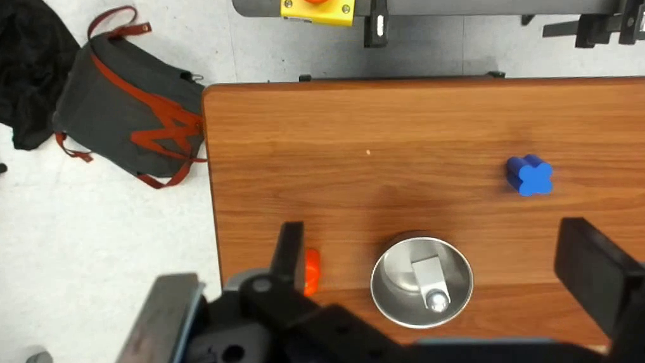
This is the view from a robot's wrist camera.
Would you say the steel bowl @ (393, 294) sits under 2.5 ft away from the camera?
yes

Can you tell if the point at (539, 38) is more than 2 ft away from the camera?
yes

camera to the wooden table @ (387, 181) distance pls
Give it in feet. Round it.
It's 2 ft away.

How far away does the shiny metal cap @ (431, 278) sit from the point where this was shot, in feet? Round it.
2 ft or so.

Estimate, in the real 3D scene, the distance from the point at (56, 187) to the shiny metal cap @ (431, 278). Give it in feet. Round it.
4 ft

